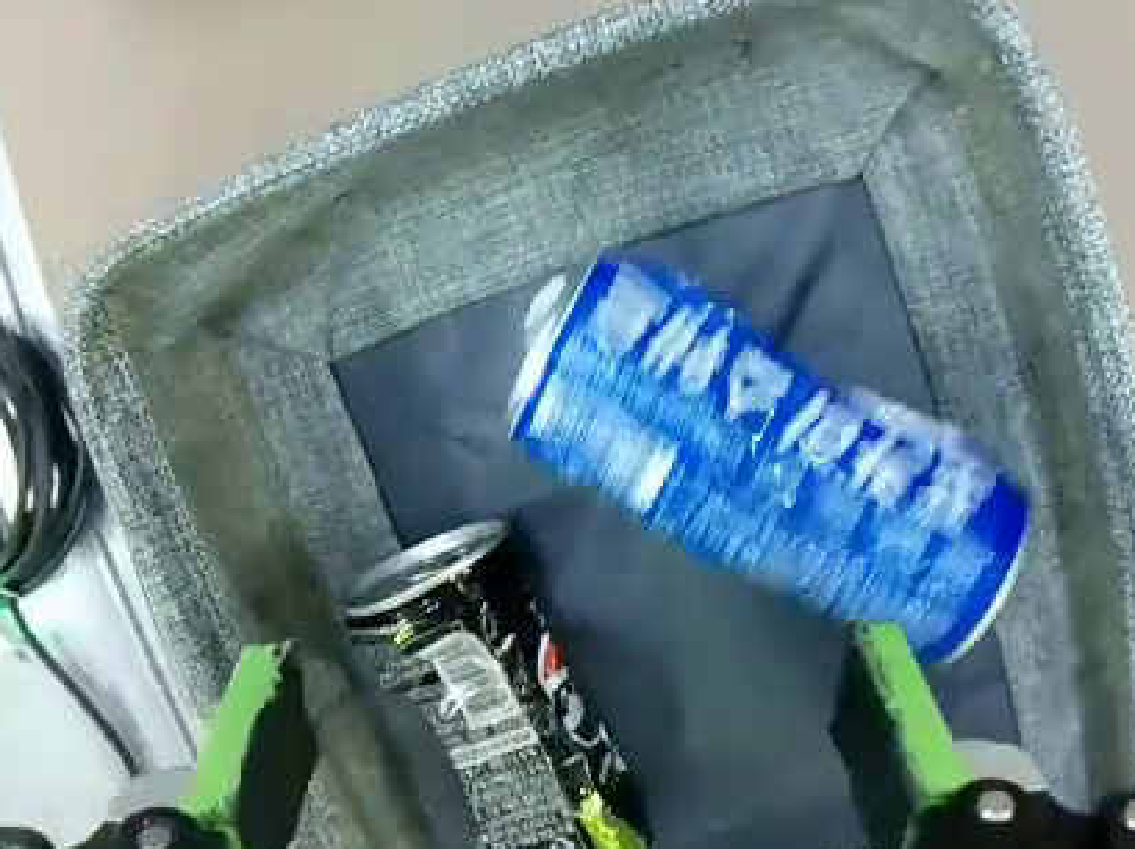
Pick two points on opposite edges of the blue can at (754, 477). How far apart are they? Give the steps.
Real span ≈ 5.1 cm
Endpoints: (708, 561), (814, 373)
Span in the image = sqrt((814 - 708)^2 + (561 - 373)^2) = 216 px
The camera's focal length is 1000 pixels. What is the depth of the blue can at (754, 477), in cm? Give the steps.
Depth = focal length * real span / span in the image = 1000 * 5.1 / 216 = 23.6 cm
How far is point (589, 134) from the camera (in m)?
0.256
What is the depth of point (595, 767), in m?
0.264
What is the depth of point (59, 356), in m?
0.460
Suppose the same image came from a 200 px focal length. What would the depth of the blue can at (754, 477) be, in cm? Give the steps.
Depth = focal length * real span / span in the image = 200 * 5.1 / 216 = 4.7 cm
